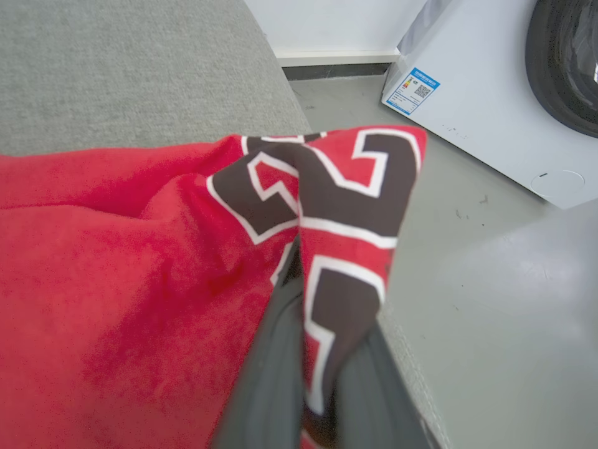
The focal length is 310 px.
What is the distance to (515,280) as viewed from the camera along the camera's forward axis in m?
0.703

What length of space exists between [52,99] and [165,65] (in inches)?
2.46

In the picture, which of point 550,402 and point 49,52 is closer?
point 49,52

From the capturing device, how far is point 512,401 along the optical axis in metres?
0.591

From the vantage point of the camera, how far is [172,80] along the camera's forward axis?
0.577 ft

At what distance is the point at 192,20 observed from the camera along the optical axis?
206 millimetres

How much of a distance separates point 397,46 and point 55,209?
0.804m

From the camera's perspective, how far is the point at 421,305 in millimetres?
604

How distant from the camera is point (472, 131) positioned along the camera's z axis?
708mm

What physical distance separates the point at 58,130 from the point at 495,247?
83.6 cm

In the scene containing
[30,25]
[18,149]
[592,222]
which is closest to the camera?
[18,149]

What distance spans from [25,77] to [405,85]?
27.13 inches

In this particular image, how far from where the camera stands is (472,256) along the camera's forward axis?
0.688 meters

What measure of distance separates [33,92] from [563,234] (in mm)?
1122

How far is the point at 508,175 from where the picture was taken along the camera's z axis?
2.570 ft

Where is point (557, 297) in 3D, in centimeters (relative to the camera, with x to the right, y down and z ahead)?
(65.6, 18.7, 72.8)

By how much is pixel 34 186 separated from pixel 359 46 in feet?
2.339

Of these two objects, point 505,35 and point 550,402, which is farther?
point 550,402

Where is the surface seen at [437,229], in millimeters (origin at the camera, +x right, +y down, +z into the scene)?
(320, 10, 686)

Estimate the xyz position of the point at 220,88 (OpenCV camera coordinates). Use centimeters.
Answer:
(-4.9, -8.5, 18.9)

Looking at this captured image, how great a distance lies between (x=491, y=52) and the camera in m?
0.550

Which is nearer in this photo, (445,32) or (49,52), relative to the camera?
(49,52)

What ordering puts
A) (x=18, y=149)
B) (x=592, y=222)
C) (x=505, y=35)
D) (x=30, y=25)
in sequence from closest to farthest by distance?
(x=18, y=149), (x=30, y=25), (x=505, y=35), (x=592, y=222)
